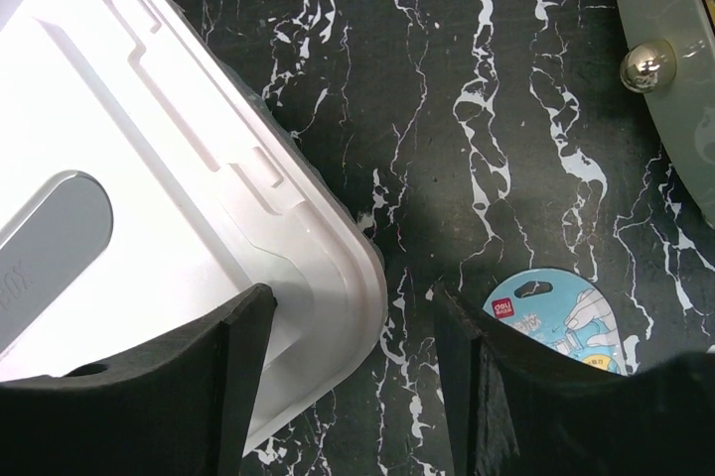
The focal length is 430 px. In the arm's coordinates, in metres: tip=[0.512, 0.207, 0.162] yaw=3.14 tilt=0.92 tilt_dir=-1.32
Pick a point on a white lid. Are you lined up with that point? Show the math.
White lid: at (94, 93)
Where the gripper would land, going straight down: (349, 293)
Error right in the image ≈ -0.093 m
Error up in the image ≈ 0.073 m
Image right, in the arm's axes = (cos(yaw), sin(yaw)) = (cos(3.14), sin(3.14)) = (-1.000, 0.002)
Image up, in the arm's axes = (-sin(yaw), cos(yaw)) = (-0.002, -1.000)
Move = error right × image right + error up × image up = -0.093 × (-1.000, 0.002) + 0.073 × (-0.002, -1.000) = (0.093, -0.073) m
Goal = tip + move = (0.512, 0.207) + (0.093, -0.073) = (0.605, 0.134) m
Distance to move = √(0.093² + (-0.073)²) = 0.118 m
Lined up (within 0.02 m)? 0.118 ≥ 0.02, so no
